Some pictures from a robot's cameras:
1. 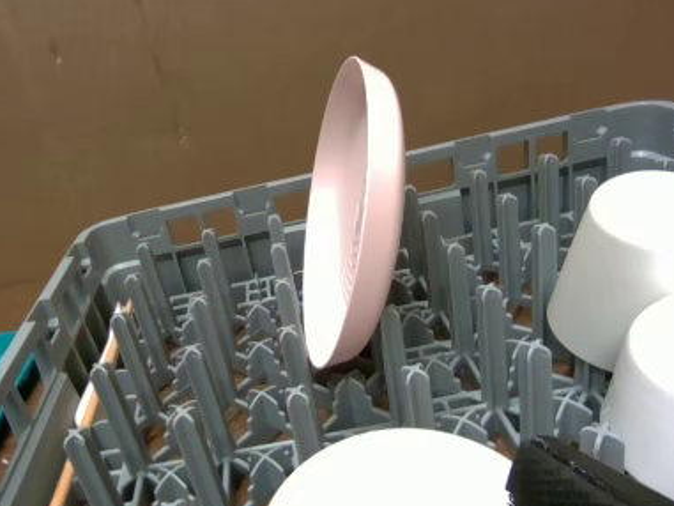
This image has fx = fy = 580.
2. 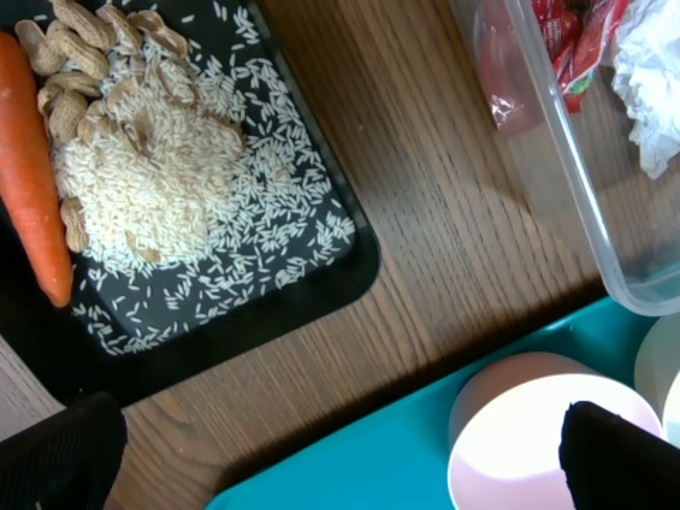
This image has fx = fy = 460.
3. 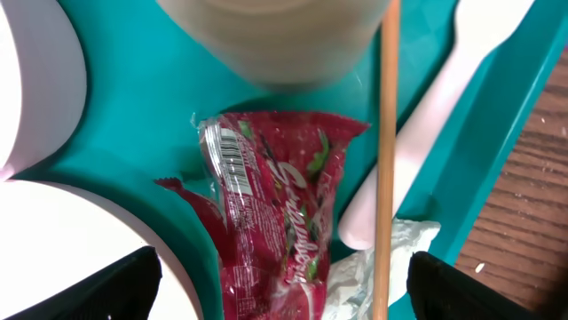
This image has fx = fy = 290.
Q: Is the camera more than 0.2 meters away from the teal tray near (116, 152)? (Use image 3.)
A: no
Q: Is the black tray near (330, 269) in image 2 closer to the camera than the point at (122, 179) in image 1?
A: yes
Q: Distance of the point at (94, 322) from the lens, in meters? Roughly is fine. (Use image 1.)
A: approx. 0.43 meters
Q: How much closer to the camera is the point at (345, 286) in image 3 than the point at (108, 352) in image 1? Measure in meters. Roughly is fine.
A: 0.26 meters
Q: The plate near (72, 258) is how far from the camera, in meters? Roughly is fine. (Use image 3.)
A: approx. 0.17 meters
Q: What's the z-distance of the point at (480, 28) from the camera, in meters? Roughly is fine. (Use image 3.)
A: approx. 0.12 meters
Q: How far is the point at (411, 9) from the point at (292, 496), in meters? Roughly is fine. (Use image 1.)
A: approx. 0.46 meters
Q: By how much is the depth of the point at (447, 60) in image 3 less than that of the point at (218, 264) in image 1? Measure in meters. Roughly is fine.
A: 0.32 meters
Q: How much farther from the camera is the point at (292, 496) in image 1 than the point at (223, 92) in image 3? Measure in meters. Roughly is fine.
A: 0.06 meters
